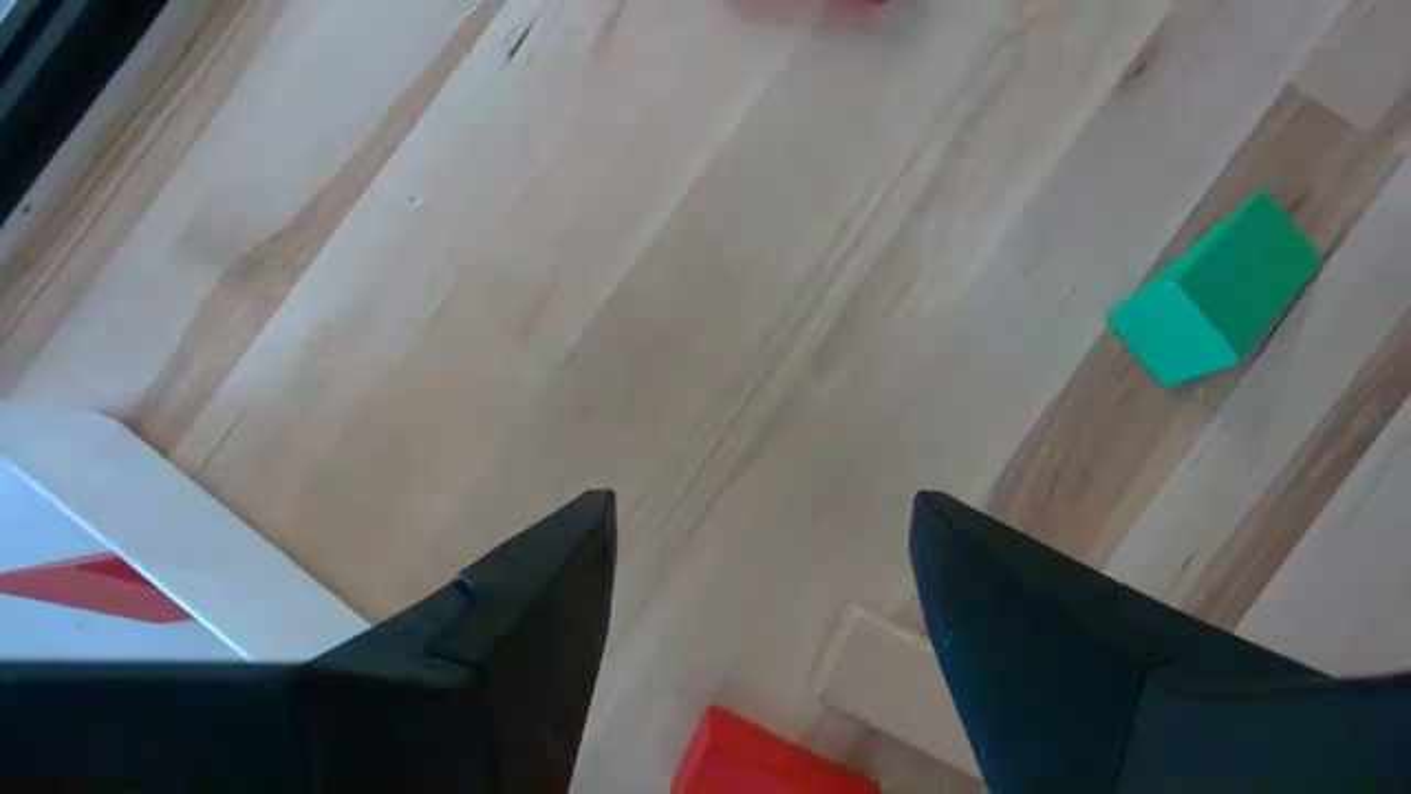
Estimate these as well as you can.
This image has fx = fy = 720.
Q1. If the camera photo were rotated 360 degrees, which side of the red block @ (741, 762) would the green block @ (1198, 318) appear on: left or right?
A1. Right

Q2. If the green block @ (1198, 318) slid into the wood block @ (878, 673), which way would the wood block @ (878, 673) get knocked from the camera's view, right or left?
A2. Left

Q3. Which of the red block @ (741, 762) or the green block @ (1198, 318) would a wiper moving downward from the image's top border reach sooner?
A3. The green block

